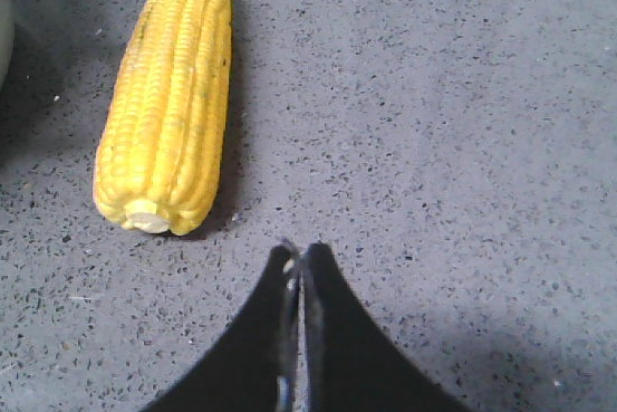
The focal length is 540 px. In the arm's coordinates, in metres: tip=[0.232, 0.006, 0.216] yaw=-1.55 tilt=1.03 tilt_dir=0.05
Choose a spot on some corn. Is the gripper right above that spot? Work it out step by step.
Corn: pixel (157, 159)
Spot straight below the gripper: (324, 403)
Gap right in the picture ~ -0.057 m
Gap up in the picture ~ 0.077 m
Picture right, in the arm's axes = (cos(yaw), sin(yaw)) = (cos(-1.55), sin(-1.55)) = (0.021, -1.000)
Picture up, in the arm's axes = (-sin(yaw), cos(yaw)) = (1.000, 0.021)
Move = gap right * picture right + gap up * picture up = -0.057 * (0.021, -1.000) + 0.077 * (1.000, 0.021) = (0.076, 0.059) m
Goal = tip + move = (0.232, 0.006) + (0.076, 0.059) = (0.308, 0.065) m
Length of the move = sqrt(0.076**2 + 0.059**2) = 0.096 m
Lined up (within 0.02 m)? 0.096 >= 0.02, so no
